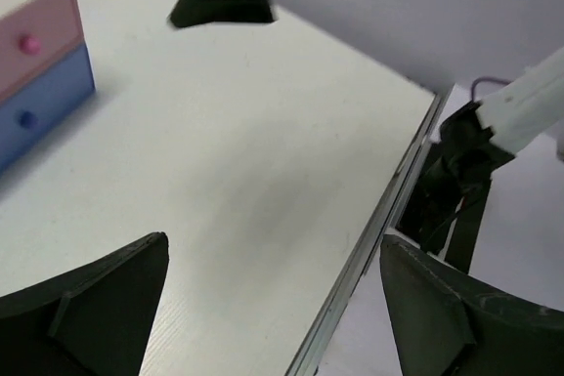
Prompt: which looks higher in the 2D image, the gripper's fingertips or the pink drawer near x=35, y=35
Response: the pink drawer near x=35, y=35

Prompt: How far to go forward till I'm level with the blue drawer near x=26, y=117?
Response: approximately 269 mm

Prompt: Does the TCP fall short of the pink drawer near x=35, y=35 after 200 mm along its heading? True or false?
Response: true

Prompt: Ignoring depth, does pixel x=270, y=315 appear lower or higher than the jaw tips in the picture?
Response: lower

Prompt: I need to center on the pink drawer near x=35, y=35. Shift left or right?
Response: left

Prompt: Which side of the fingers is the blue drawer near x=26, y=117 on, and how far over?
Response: left 297 mm

